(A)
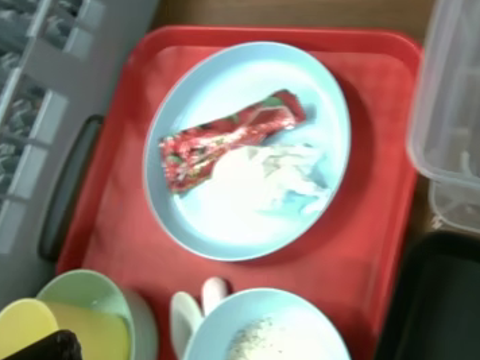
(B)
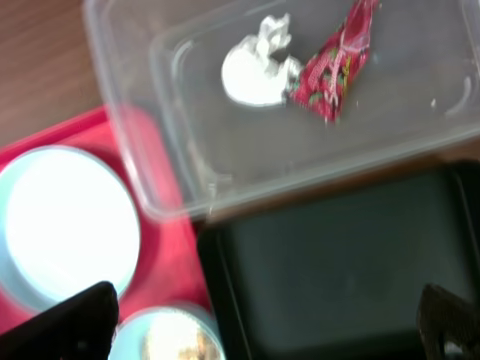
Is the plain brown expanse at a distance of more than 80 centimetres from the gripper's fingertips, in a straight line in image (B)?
No.
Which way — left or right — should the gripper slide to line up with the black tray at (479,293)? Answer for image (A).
Right.
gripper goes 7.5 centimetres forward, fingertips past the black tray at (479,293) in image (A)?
No.
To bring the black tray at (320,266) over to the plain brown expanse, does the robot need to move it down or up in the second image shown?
Up.
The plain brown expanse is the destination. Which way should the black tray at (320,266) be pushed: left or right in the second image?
Left.
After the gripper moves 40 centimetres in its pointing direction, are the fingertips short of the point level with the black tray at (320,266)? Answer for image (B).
No.
